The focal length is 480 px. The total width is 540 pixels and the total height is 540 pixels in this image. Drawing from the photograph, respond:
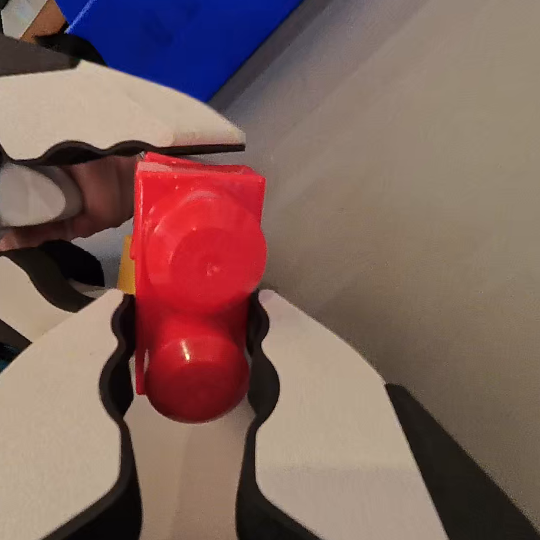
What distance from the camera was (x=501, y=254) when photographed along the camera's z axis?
0.642 ft

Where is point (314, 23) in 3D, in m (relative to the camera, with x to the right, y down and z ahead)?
(0.022, -0.149, 0.331)

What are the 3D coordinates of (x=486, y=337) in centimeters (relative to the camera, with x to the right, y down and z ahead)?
(7.4, 2.7, 18.3)

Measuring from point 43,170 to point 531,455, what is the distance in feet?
0.67

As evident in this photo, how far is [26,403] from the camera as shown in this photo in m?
0.08

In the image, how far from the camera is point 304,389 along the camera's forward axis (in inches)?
3.61

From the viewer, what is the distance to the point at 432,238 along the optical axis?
0.702 ft

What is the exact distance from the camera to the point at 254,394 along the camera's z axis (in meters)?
0.10

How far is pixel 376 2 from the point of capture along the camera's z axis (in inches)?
12.12

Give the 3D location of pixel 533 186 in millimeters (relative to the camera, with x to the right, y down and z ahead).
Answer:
(94, -28, 203)

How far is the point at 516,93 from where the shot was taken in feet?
0.75

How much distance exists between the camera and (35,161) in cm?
15.8

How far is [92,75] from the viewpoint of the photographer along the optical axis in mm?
148
